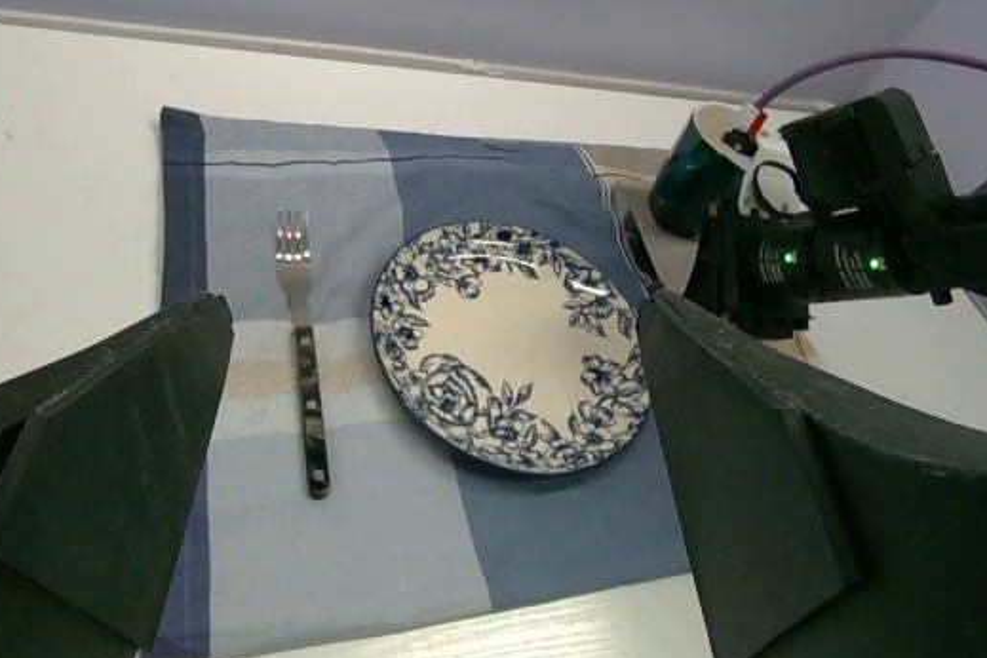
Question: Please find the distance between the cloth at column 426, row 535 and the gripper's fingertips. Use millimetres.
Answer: 338 mm

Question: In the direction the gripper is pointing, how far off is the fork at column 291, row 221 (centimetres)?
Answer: 27.6 cm

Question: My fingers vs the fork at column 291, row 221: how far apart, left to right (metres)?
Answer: 0.124 m to the left

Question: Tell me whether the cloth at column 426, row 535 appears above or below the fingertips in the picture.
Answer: below

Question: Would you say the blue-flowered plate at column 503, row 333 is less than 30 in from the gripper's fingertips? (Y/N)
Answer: Y

